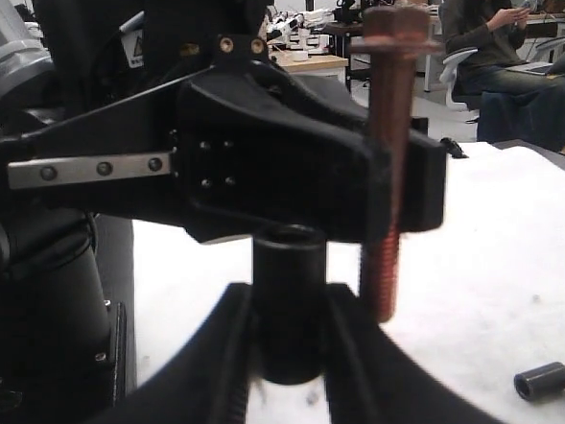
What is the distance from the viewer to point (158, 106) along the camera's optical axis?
6.16 inches

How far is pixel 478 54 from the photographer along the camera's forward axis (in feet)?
7.56

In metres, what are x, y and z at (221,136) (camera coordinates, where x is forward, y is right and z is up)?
(0.142, -0.019, 0.023)

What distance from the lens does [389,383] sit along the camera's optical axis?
7.5 centimetres

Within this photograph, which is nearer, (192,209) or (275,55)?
(192,209)

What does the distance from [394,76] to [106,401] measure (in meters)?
0.32

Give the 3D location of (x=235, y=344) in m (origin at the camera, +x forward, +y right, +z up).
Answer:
(0.089, -0.009, -0.024)

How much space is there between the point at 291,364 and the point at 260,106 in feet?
0.24

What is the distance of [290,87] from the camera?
0.17m

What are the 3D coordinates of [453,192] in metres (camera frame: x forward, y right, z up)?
(0.635, 0.231, 0.027)

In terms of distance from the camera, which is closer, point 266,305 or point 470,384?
point 266,305

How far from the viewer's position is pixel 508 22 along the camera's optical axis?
2.23 m

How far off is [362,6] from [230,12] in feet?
6.11

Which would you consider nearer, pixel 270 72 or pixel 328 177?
pixel 328 177

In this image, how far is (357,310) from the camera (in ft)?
0.33

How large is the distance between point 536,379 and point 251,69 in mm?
288

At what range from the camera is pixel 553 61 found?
2243 mm

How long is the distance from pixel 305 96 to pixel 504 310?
1.099 ft

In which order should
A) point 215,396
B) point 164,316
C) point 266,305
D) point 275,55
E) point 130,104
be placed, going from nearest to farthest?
point 215,396, point 266,305, point 130,104, point 164,316, point 275,55

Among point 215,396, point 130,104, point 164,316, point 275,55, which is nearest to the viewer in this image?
point 215,396

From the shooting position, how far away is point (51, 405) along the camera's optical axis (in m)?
0.34

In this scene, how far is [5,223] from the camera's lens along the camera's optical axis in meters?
0.30

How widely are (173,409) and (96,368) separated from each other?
0.34 metres
